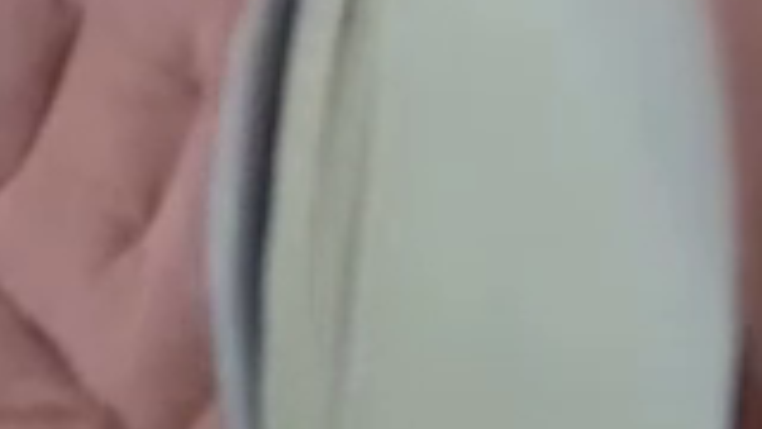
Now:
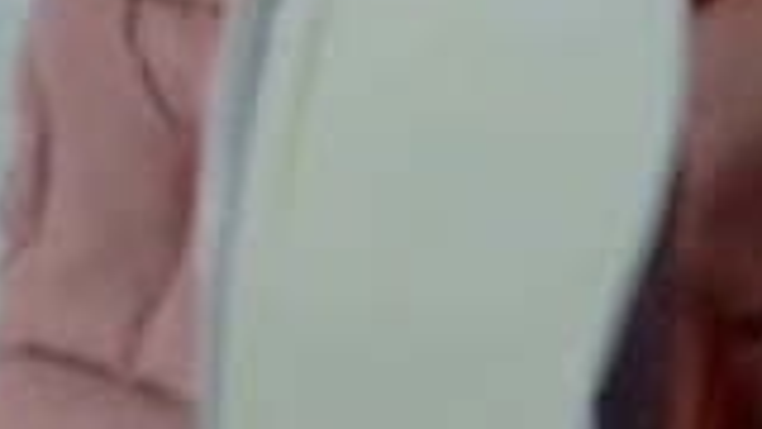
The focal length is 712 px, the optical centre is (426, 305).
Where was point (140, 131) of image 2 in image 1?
[21, 0]
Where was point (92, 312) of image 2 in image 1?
out of view
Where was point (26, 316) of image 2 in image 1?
out of view
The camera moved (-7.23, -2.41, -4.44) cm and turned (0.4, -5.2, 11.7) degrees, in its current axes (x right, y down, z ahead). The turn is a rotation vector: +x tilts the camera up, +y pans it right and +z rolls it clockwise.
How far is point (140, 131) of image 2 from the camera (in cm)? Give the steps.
In image 1: (21, 0)
Lens distortion: too large to triangulate
Depth by eye ~ 55.9 cm
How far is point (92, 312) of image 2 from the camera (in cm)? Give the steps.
In image 1: out of view, so can't triangulate
Depth by eye ~ 59.7 cm
